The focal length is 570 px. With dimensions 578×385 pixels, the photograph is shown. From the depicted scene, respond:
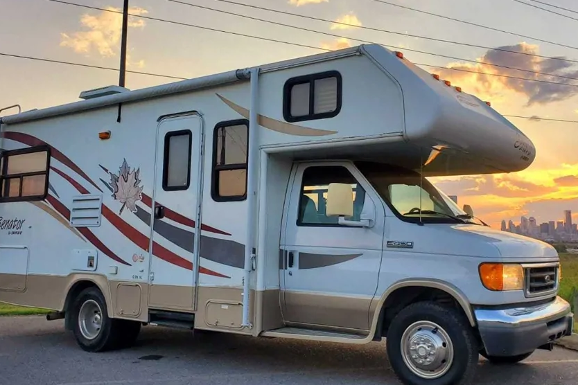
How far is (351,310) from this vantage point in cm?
584

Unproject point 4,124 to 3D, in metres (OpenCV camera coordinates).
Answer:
(-4.49, -1.08, 9.12)

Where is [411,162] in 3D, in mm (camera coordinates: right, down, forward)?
(1388, -342, 6510)

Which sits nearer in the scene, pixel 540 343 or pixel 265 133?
pixel 540 343

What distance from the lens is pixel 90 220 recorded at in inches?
310

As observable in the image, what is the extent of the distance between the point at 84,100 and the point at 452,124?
17.5 feet

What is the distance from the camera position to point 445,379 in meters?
5.23

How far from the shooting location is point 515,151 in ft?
22.1

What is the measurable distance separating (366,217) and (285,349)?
2.83m

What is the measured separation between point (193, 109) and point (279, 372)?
3.29m

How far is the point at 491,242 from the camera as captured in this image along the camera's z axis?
5255 mm

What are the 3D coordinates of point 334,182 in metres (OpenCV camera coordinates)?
(0.49, -0.11, 6.18)

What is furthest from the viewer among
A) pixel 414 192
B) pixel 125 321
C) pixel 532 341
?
pixel 125 321

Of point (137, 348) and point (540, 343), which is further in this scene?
point (137, 348)

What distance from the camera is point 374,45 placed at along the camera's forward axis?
5.84 metres

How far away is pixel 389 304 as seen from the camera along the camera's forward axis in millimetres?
5771

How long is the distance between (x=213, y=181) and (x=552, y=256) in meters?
3.79

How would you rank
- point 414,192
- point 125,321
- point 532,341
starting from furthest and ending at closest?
point 125,321
point 414,192
point 532,341

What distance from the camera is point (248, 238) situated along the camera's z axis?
627 centimetres

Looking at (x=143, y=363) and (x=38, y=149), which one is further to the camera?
(x=38, y=149)

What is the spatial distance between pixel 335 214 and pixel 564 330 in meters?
2.60

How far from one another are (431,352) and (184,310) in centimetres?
293

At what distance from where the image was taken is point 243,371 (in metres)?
6.53
